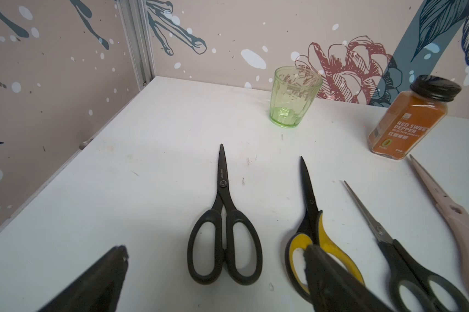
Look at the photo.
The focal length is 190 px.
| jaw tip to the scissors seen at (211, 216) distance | 10.9 cm. |
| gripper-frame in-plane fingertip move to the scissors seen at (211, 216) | Left: 0.5 cm, down: 6.6 cm. |
